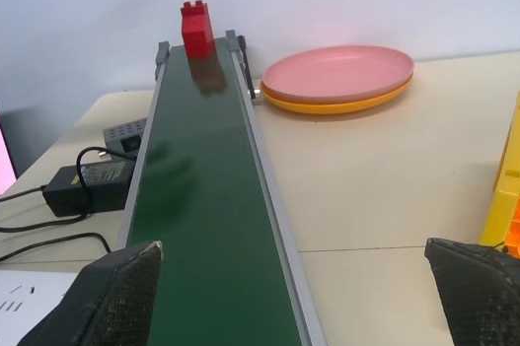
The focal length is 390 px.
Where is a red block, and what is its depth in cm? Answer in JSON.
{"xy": [198, 38], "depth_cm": 51.6}
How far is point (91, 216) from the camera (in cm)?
38.5
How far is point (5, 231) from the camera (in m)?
0.383
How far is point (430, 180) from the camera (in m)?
0.343
